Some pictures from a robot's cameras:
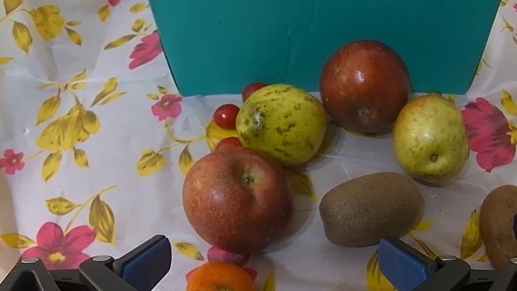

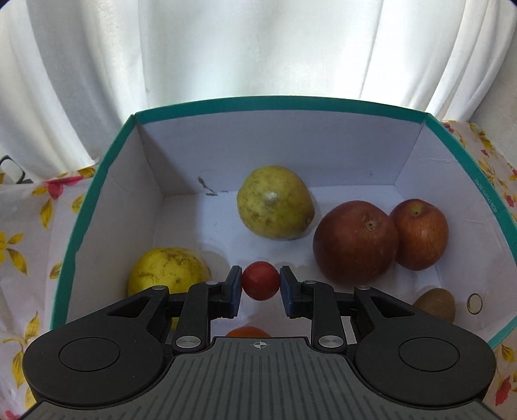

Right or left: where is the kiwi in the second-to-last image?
Right
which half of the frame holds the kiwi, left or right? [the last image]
Right
